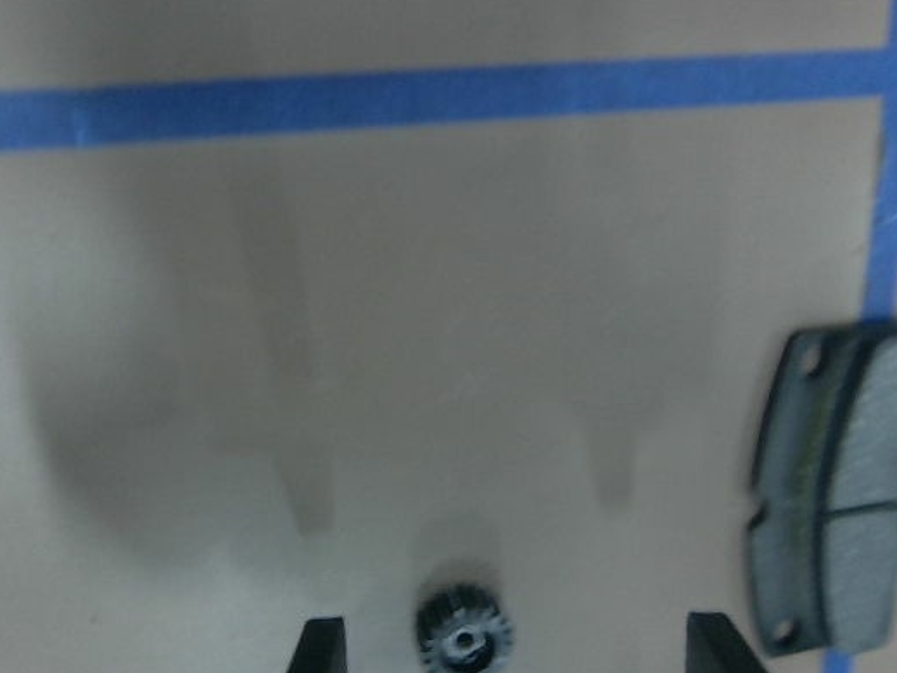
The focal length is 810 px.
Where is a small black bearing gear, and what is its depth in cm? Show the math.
Position in the image: (465, 634)
Edge pixels: (420, 656), (504, 614)
Apparent size = √((504 − 420)² + (656 − 614)²) = 94 px
Actual size ≈ 2.3 cm
Distance = focal length × actual size / apparent size = 810 × 2.3 / 94 = 19.8 cm
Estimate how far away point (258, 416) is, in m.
0.172
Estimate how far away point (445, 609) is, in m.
0.196
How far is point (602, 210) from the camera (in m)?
0.175
